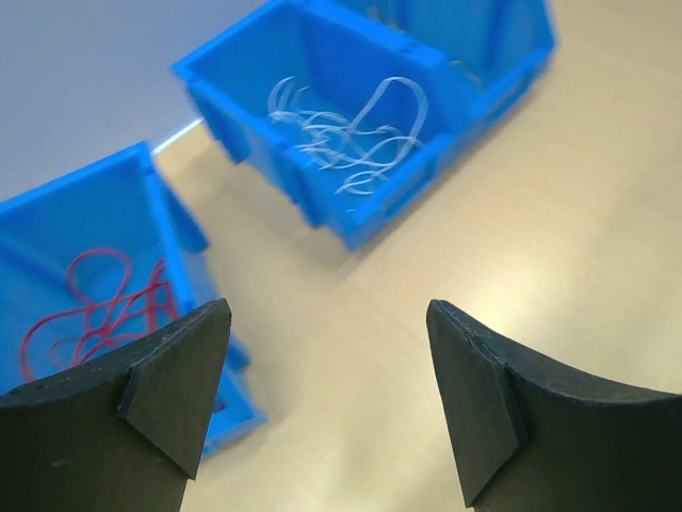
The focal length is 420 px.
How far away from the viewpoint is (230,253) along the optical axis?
0.415 metres

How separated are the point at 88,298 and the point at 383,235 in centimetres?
29.3

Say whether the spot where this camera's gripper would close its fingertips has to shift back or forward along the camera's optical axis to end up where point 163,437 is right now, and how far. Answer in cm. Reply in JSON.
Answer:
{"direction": "back", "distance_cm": 5.3}

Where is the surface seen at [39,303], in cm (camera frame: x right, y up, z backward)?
(-25.4, -3.5, -34.5)

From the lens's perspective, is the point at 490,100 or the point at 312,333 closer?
the point at 312,333

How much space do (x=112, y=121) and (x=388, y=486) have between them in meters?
0.452

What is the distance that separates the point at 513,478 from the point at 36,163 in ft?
1.661

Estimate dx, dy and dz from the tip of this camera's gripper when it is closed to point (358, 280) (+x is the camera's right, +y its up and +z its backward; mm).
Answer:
(19, 0, -233)

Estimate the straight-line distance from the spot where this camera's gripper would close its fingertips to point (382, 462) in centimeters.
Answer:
20.9

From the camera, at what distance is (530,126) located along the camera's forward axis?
0.441 metres

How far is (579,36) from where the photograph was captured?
49.8 cm

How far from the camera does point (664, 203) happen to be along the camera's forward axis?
377 mm

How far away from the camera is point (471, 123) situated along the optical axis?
38.5 cm

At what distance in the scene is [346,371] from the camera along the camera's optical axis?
0.344m

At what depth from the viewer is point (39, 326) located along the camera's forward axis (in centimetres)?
33.2

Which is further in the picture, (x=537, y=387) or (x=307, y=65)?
(x=307, y=65)

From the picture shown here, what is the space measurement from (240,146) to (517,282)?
0.994 ft

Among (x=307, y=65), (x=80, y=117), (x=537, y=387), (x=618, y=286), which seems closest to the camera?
(x=537, y=387)

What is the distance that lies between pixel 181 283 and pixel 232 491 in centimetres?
16.4

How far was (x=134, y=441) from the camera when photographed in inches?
3.28

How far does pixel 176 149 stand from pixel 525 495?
51.7cm

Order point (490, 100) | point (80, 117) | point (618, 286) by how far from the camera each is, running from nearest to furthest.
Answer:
point (618, 286)
point (490, 100)
point (80, 117)

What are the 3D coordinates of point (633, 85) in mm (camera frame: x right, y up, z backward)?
(315, 192, -449)

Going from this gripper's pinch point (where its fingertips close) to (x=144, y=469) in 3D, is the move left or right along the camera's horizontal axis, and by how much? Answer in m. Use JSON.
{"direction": "left", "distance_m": 0.036}

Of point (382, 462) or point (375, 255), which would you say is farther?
point (375, 255)

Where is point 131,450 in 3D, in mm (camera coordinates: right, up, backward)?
(-42, -38, -82)

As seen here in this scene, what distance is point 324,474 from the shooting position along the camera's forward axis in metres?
0.309
